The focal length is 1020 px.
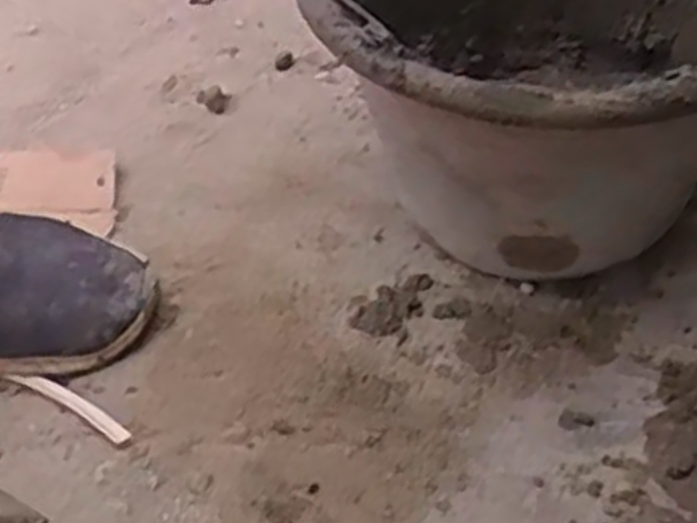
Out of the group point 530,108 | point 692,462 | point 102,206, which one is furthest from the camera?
point 102,206

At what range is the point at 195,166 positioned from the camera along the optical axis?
0.751 metres

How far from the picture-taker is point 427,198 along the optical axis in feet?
2.043

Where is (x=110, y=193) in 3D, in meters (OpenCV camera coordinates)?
(-0.171, -0.049, 0.727)

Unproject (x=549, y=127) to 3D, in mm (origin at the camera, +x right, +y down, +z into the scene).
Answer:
(98, -65, 494)

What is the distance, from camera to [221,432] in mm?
599

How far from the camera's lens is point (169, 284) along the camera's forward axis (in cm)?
67.3

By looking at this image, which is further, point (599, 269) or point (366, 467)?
point (599, 269)

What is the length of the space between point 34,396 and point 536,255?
1.046ft

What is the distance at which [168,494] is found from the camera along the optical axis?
576 mm

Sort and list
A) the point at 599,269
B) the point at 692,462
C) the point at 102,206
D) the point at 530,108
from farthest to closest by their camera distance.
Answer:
the point at 102,206 > the point at 599,269 > the point at 692,462 > the point at 530,108

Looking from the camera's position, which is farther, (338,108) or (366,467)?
(338,108)

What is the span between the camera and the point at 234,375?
62.6 centimetres

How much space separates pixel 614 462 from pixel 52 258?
36.0cm

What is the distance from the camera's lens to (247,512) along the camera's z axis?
0.564m

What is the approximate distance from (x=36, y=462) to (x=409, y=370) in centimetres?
22.8

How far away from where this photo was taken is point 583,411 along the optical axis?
0.594 meters

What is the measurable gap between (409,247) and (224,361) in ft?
0.476

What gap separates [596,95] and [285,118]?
1.113 ft

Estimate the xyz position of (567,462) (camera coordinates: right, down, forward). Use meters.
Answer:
(0.122, 0.112, 0.573)

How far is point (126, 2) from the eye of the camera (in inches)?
35.51

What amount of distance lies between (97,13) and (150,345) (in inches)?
15.00
